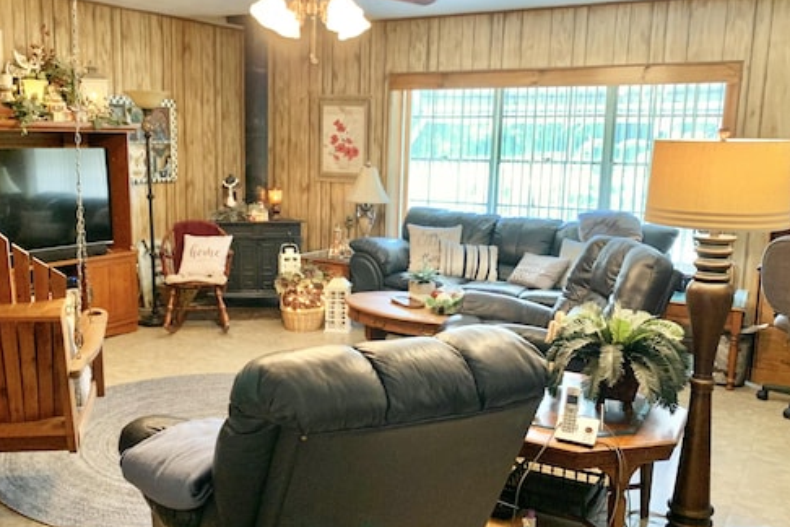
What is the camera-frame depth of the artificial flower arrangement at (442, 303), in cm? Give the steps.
Edges: (425, 301), (462, 301)
Physical size across the view ≈ 23.2 cm
Apparent size = 462 − 425 = 37 px
Focal length ≈ 810 px
Distance from the camera = focal length × physical size ÷ apparent size = 810 × 23.2 ÷ 37 = 507.9 cm
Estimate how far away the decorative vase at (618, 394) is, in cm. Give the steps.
Edges: (631, 368), (599, 411)
Physical size across the view ≈ 19.6 cm
Apparent size = √((631 − 599)² + (411 − 368)²) = 54 px
Distance from the camera = focal length × physical size ÷ apparent size = 810 × 19.6 ÷ 54 = 294.0 cm
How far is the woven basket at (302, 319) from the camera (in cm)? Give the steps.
Edges: (281, 319), (324, 320)
Physical size across the view ≈ 34.0 cm
Apparent size = √((324 − 281)² + (320 − 319)²) = 43 px
Distance from the camera = focal length × physical size ÷ apparent size = 810 × 34.0 ÷ 43 = 640.5 cm
